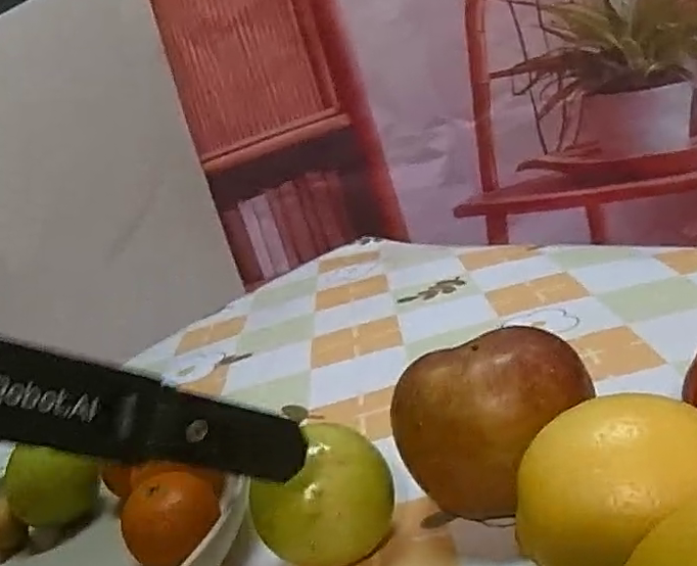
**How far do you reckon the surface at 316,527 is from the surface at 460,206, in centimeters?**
73.2 centimeters

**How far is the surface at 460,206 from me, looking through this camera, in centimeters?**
92.4 centimeters

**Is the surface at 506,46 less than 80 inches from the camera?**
yes

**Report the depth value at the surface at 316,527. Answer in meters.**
0.226 meters

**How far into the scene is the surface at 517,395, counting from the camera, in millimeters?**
217 millimeters

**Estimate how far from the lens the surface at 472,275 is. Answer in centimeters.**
51.8 centimeters

